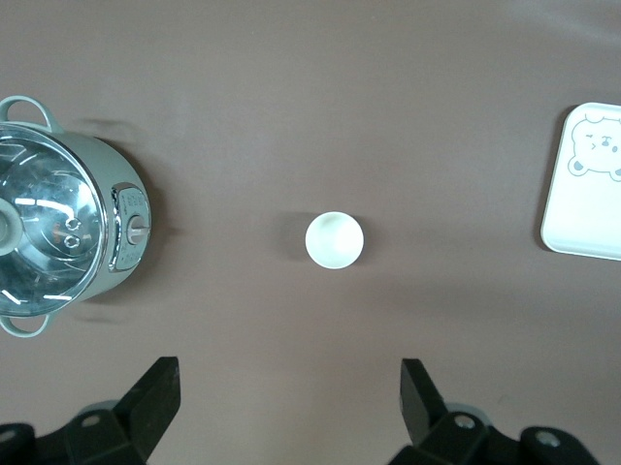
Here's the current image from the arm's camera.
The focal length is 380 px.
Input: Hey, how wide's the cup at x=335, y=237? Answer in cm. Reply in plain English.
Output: Somewhere near 7.9 centimetres.
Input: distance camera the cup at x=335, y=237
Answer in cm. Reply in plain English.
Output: I'd estimate 53.3 centimetres.
